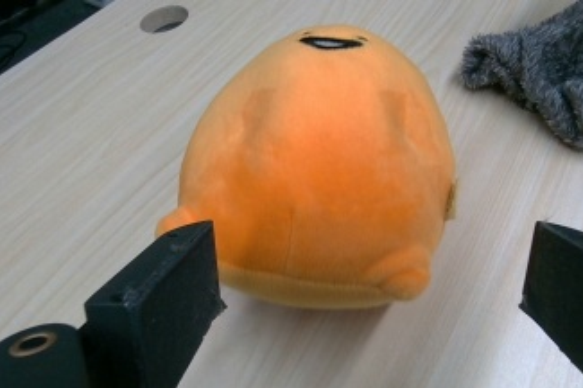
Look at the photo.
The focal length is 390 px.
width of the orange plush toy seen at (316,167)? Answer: Around 11.2 cm
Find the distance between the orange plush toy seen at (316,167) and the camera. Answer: Around 13.8 cm
